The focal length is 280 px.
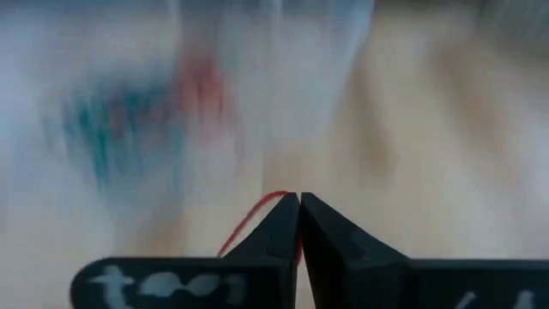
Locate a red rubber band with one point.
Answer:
(250, 215)

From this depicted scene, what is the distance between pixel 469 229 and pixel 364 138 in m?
0.077

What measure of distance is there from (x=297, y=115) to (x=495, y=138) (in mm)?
132

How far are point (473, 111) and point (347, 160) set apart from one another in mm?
103

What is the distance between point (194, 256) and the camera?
0.144 metres

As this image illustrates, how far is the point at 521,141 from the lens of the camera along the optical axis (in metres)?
0.179

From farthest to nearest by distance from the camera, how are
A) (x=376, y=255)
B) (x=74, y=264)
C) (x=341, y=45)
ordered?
(x=341, y=45) → (x=74, y=264) → (x=376, y=255)

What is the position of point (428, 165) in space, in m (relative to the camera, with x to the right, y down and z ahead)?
(0.094, 0.005, 0.171)

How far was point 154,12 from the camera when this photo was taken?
0.893ft

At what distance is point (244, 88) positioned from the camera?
0.210 m

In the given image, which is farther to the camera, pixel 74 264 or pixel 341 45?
pixel 341 45

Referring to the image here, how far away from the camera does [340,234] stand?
0.233 feet

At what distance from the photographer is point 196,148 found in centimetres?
18.2

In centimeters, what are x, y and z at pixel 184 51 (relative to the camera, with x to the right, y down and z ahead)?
(-7.8, -9.0, 23.6)

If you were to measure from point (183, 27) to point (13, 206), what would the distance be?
0.620 feet

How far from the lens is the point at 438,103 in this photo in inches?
7.83

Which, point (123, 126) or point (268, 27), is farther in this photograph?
point (268, 27)

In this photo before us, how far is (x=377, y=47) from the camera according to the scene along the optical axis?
0.235 meters
